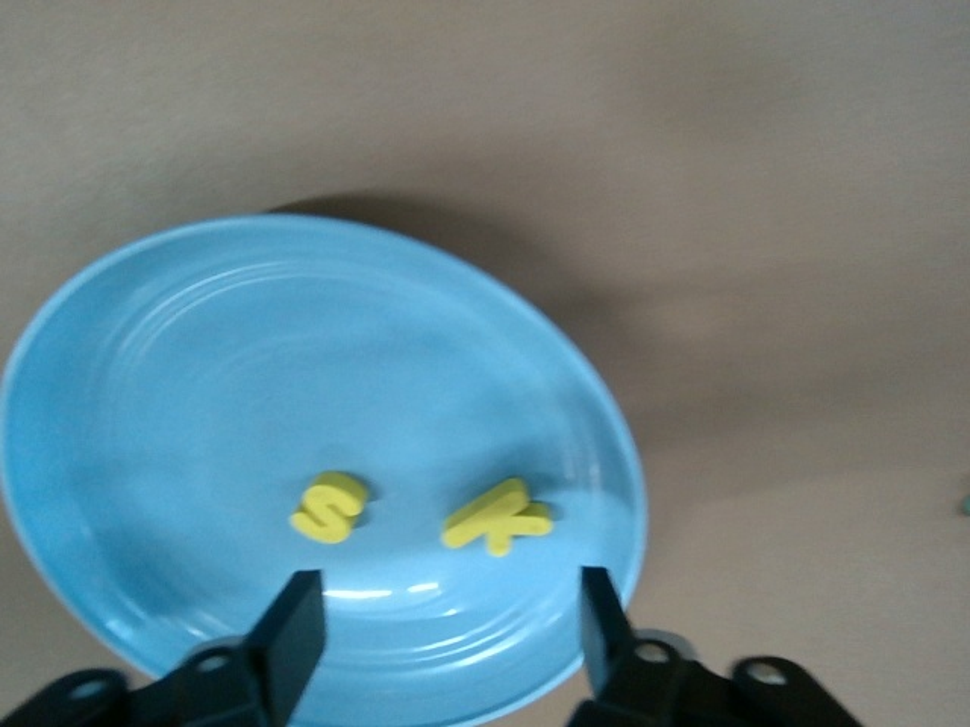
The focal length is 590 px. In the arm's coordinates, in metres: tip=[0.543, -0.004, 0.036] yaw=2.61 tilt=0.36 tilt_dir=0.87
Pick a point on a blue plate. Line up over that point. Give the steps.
Blue plate: pixel (231, 359)
Spot straight below the gripper: (464, 516)
Error right in the picture ≈ -0.069 m
Error up in the picture ≈ 0.054 m
Picture right, in the arm's axes = (cos(yaw), sin(yaw)) = (cos(2.61), sin(2.61)) = (-0.862, 0.507)
Picture up, in the arm's axes = (-sin(yaw), cos(yaw)) = (-0.507, -0.862)
Move = error right × picture right + error up × picture up = -0.069 × (-0.862, 0.507) + 0.054 × (-0.507, -0.862) = (0.032, -0.082) m
New position = tip + move = (0.543, -0.004) + (0.032, -0.082) = (0.575, -0.086) m
Length of the move = √(0.032² + (-0.082)²) = 0.088 m
Lined up before moving (within 0.02 m)? 0.088 ≥ 0.02, so no
